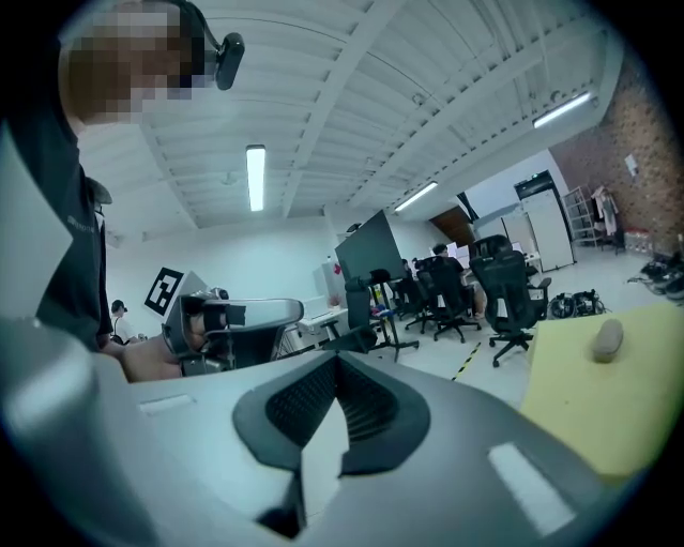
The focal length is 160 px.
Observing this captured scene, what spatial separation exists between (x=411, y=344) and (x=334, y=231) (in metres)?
2.542

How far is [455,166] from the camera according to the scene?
267.0cm

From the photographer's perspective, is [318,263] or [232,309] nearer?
[232,309]

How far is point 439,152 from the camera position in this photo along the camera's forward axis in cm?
228.9

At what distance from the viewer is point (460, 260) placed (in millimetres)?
2445

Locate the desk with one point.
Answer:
(582, 412)

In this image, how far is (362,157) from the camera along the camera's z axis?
2.212 meters

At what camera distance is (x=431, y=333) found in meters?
2.188

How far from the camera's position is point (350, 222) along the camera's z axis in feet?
11.773

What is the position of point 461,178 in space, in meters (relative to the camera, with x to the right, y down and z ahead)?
(2.803, -2.213, 2.924)

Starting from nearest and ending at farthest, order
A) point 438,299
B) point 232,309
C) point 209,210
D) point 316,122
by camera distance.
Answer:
point 232,309 → point 316,122 → point 438,299 → point 209,210

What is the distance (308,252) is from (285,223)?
2.547 feet

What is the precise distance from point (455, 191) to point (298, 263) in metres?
4.060

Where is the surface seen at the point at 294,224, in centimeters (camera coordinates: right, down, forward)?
(-97.4, -102.1, 317.8)

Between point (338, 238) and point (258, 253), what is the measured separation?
1.632 meters

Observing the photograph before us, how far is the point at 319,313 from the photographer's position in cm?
208.9

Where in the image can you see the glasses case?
(608,339)

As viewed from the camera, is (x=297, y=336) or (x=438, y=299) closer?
(x=438, y=299)

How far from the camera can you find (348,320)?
6.589 ft
